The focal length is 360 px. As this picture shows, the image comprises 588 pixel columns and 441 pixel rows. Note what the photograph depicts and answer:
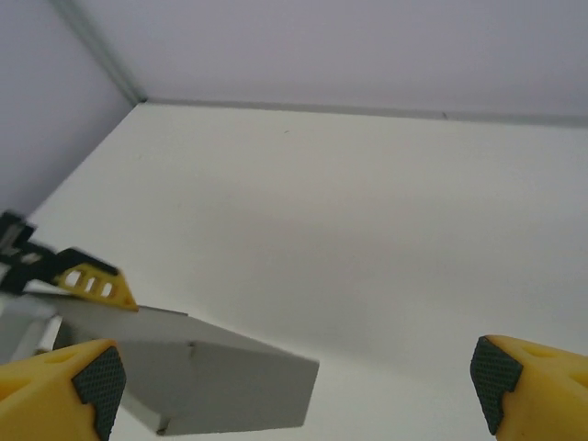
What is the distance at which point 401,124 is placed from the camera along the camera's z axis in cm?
51.4

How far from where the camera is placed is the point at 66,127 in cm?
70.7

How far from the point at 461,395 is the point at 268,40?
0.520m

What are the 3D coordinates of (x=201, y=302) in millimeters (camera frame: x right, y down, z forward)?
(-116, 102, 440)

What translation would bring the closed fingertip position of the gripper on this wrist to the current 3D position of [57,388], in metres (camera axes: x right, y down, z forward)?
(-0.048, -0.002, -0.023)

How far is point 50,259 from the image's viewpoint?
21.8cm

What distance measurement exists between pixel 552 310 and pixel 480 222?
0.355 feet

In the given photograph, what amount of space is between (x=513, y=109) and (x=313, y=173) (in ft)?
0.898

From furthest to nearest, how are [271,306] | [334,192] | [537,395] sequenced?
[334,192], [271,306], [537,395]

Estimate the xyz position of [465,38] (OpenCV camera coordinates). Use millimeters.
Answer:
(200, -215, 420)

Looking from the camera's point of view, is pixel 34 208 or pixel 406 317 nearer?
pixel 406 317

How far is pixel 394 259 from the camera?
0.394 meters

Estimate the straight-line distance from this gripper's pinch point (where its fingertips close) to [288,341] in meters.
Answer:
0.299

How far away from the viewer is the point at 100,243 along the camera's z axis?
564 millimetres

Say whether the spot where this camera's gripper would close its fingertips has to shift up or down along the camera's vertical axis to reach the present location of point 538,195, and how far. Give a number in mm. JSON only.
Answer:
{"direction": "up", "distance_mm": 62}

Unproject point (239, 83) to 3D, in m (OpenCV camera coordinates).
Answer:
(-0.102, -0.247, 0.646)

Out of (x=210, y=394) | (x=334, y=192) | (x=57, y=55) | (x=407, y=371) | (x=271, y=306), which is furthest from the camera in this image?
(x=57, y=55)

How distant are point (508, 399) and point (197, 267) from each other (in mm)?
433

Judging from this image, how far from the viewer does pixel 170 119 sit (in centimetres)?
72.8

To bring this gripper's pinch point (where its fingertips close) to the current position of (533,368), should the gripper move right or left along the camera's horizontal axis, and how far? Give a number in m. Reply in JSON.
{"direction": "right", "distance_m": 0.047}

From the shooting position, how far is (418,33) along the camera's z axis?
439mm

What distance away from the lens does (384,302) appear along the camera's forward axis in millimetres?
370

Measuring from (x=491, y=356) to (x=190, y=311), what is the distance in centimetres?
39.9

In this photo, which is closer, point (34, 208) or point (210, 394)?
point (210, 394)

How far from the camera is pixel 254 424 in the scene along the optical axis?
201mm

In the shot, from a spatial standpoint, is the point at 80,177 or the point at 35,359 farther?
the point at 80,177

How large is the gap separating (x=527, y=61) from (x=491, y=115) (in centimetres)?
7.7
